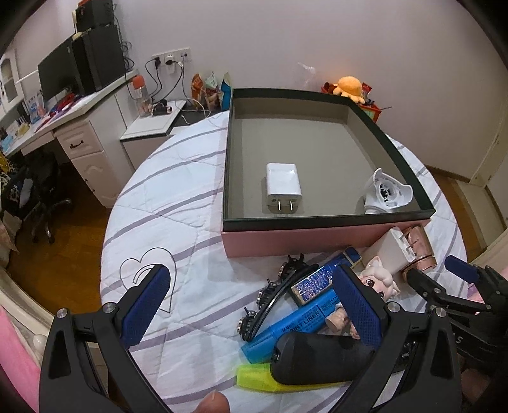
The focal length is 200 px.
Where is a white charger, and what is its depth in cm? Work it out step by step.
Position in the image: (283, 187)
Edges: (265, 188), (300, 188)
Span in pixels = 300 - 265 = 35 px
Actual span ≈ 3.8 cm
Depth = focal length * actual span / span in pixels = 200 * 3.8 / 35 = 21.7 cm
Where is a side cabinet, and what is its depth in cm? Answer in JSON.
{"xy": [156, 124], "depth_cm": 88.9}
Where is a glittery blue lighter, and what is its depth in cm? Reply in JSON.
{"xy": [314, 283], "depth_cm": 15.7}
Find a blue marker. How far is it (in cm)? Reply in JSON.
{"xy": [295, 327], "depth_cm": 13.5}
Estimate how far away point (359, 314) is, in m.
0.071
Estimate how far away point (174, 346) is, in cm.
13.0
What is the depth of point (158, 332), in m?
0.136
